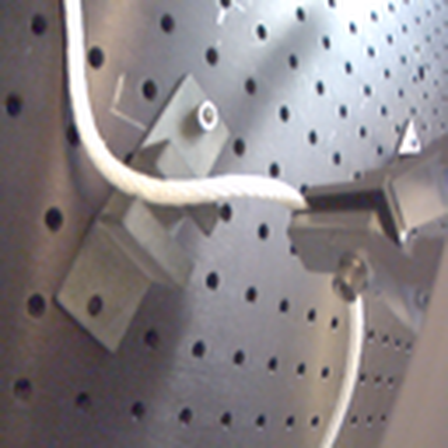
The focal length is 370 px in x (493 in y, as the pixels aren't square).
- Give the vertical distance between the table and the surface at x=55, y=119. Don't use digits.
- Zero centimetres.
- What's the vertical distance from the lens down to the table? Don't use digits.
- Fourteen centimetres.
